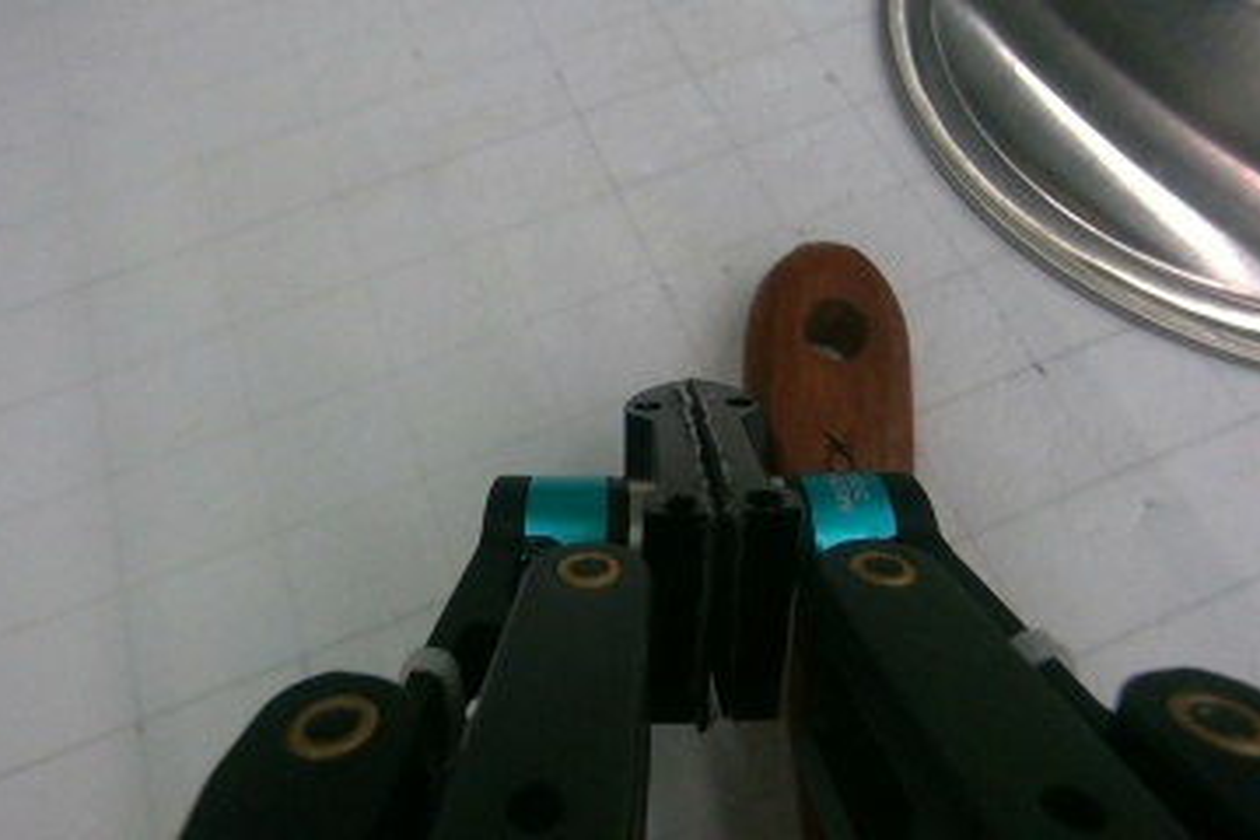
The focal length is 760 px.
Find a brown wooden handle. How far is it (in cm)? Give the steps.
Location: (827, 372)
Edge pixels: (743, 360), (907, 355)
Apparent size = sqrt((907 - 743)^2 + (360 - 355)^2) = 164 px
True size: about 2.3 cm
Distance from the camera = focal length * true size / apparent size = 760 * 2.3 / 164 = 10.7 cm
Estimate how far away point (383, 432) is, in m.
0.121
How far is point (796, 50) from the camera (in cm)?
14.7
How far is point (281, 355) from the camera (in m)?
0.128
